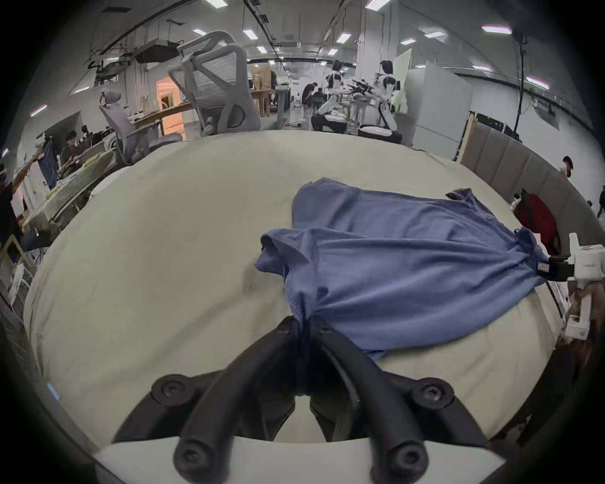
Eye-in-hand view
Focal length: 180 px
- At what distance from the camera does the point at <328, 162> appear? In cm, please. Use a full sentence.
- The z-distance from the camera to the point at <328, 162> is 46.1 cm.
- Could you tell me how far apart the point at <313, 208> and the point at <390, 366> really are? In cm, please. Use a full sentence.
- Going straight from the point at <313, 208> to the point at <390, 366> covers 23.2 cm.
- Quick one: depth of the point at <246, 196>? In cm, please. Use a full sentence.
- Relative to the camera, the point at <246, 196> sits at a depth of 30.9 cm.
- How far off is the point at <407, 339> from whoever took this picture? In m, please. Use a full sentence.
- In this image, the depth of the point at <407, 339> is roughly 0.136 m.
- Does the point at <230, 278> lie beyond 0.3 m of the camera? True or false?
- False.
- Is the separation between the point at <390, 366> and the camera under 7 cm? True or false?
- False.
